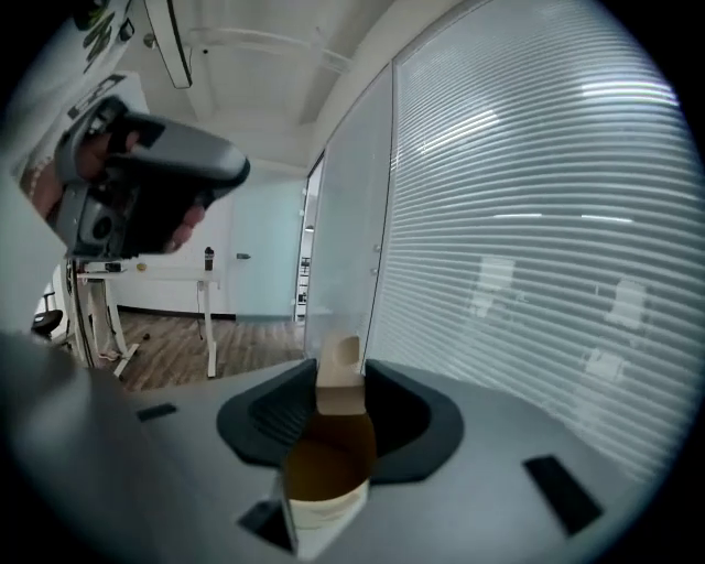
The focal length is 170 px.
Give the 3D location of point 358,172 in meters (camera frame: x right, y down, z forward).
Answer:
(0.052, -0.605, 0.834)

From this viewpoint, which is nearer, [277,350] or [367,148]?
[367,148]

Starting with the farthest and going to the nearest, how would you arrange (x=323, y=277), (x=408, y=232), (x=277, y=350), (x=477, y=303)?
1. (x=277, y=350)
2. (x=323, y=277)
3. (x=408, y=232)
4. (x=477, y=303)

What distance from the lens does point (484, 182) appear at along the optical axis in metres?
0.30

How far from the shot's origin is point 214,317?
2007 millimetres

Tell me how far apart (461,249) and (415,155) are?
0.38 meters

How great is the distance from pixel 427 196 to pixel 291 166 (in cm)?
241.7

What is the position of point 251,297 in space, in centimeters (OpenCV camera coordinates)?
(-141.1, 25.2, 220.7)

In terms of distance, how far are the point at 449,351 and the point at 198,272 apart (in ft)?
5.73

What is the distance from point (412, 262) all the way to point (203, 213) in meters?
0.51

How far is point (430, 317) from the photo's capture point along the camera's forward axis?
0.44 metres

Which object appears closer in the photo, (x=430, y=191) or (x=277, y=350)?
(x=430, y=191)

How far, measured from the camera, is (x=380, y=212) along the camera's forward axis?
0.65 meters

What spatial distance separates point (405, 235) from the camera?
53.2 cm

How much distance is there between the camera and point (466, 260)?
351mm

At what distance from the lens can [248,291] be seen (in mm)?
2172

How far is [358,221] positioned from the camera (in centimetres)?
81.1

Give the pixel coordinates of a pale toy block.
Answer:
(339, 372)
